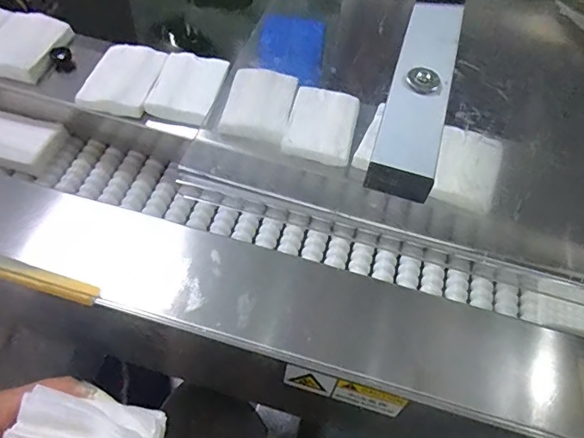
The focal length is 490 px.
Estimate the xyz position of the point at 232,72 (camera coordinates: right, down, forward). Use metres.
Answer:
(-0.071, -0.175, 0.586)

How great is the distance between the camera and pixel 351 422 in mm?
1092

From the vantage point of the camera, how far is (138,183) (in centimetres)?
58.0

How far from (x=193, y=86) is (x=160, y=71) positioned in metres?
0.041

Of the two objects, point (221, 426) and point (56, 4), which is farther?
point (56, 4)

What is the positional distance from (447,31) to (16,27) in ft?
1.792

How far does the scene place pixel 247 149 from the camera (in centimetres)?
53.9

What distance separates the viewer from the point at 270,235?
55.4cm

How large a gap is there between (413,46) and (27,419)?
35.2 centimetres

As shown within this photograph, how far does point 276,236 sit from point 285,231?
1.2 cm

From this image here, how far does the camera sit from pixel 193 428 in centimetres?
54.8

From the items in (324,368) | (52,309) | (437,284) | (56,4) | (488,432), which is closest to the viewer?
(324,368)

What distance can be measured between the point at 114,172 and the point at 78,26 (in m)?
0.574

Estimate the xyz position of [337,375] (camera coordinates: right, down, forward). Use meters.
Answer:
(0.037, 0.129, 0.402)

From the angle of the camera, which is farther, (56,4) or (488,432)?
(488,432)

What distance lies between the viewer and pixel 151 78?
56.4 centimetres

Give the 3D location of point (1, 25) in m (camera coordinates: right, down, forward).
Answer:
(-0.356, -0.237, 0.599)

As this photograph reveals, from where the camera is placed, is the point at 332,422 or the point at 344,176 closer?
the point at 344,176

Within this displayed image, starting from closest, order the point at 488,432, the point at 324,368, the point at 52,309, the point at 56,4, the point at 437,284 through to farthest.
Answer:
1. the point at 324,368
2. the point at 437,284
3. the point at 52,309
4. the point at 56,4
5. the point at 488,432

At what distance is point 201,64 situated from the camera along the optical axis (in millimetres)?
579

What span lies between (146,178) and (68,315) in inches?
14.40

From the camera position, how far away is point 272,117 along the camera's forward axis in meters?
0.535

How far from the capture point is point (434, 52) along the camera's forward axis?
10.63 inches
